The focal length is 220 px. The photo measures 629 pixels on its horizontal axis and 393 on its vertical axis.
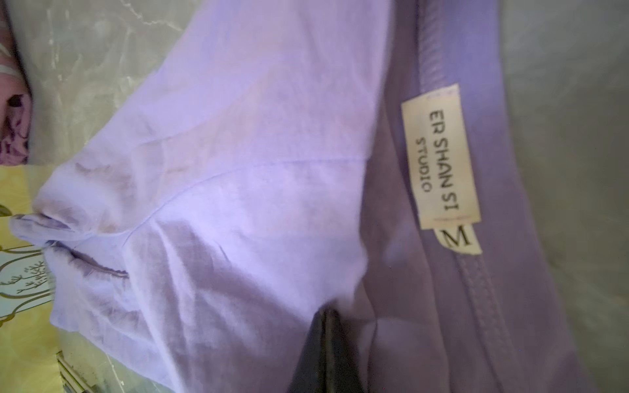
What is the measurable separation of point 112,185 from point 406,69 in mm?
225

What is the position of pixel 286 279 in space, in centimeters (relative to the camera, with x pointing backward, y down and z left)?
(-9.9, 3.4, 1.4)

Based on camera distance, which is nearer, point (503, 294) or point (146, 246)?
point (503, 294)

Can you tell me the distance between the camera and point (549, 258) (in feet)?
0.20

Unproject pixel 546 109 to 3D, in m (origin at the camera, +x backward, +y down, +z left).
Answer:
(-0.058, -0.022, -0.061)

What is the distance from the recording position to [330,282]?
0.09 meters

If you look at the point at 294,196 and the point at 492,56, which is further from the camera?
the point at 294,196

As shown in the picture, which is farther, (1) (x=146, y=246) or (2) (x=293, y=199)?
(1) (x=146, y=246)

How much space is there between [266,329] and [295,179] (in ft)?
0.24

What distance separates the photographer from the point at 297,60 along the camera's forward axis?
0.258 feet

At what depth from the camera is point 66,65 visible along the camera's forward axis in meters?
0.24

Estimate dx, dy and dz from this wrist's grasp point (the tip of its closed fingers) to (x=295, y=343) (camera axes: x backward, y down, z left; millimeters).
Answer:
(-8, 13, 10)

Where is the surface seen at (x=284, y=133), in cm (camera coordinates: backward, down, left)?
(-8.3, -2.2, 1.2)

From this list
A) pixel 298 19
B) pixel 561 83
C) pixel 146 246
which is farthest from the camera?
pixel 146 246

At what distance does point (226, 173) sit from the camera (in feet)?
0.33

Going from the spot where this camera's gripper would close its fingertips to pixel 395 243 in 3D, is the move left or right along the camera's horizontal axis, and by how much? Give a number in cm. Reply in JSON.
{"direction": "right", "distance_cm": 2.8}

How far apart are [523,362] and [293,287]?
7.9cm

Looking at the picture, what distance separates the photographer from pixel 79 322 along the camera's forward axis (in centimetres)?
27.3

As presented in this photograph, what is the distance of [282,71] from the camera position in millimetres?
82

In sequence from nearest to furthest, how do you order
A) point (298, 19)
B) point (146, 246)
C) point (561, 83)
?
point (561, 83) → point (298, 19) → point (146, 246)

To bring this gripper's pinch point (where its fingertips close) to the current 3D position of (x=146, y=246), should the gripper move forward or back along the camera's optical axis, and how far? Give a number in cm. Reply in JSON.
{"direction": "forward", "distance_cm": 4.8}

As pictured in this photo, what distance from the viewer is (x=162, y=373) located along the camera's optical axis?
18.1 centimetres

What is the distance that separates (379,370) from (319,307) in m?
0.03

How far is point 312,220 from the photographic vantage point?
0.09 m

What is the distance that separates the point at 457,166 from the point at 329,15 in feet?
0.20

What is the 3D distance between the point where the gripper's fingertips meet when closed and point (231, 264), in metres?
0.05
